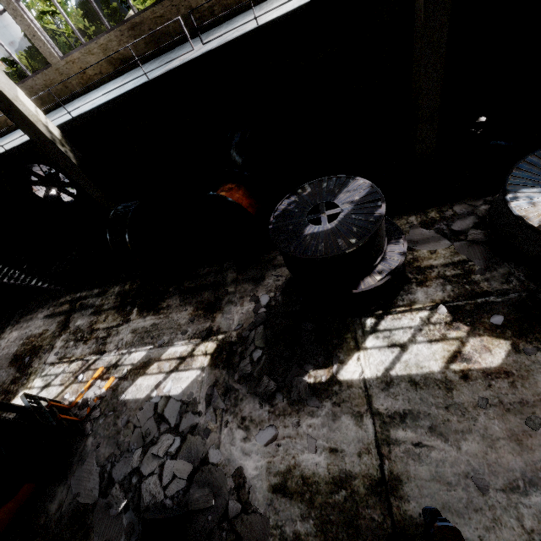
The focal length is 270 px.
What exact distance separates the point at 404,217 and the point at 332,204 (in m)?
2.46

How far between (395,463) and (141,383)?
5379mm

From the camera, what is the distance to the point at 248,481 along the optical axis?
4430 millimetres

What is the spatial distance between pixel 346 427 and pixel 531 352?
3.04m

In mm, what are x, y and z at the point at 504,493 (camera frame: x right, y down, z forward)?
(2935, 2797, 3396)

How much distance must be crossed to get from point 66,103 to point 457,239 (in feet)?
39.9

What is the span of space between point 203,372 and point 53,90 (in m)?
10.0

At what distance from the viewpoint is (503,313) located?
456 cm

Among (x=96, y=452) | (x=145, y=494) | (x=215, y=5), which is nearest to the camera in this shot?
(x=145, y=494)

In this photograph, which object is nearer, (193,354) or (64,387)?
(193,354)

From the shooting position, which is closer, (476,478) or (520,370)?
(476,478)

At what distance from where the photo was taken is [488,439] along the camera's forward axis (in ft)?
12.2

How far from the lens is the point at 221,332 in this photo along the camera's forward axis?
6.37 m

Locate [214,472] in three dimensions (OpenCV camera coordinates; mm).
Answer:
(-971, 3497, 4672)

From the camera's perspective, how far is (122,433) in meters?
5.73

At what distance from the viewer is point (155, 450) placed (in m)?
5.02

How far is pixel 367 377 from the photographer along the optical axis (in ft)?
15.5

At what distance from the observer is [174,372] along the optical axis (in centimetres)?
617

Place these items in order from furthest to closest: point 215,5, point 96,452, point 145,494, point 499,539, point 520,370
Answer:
point 215,5 > point 96,452 > point 145,494 > point 520,370 > point 499,539

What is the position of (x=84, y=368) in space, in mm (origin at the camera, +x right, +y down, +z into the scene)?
(-4970, 2615, 7246)

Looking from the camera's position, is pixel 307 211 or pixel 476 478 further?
pixel 307 211

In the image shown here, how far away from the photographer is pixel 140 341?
709 cm

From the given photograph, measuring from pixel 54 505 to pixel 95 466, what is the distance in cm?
96
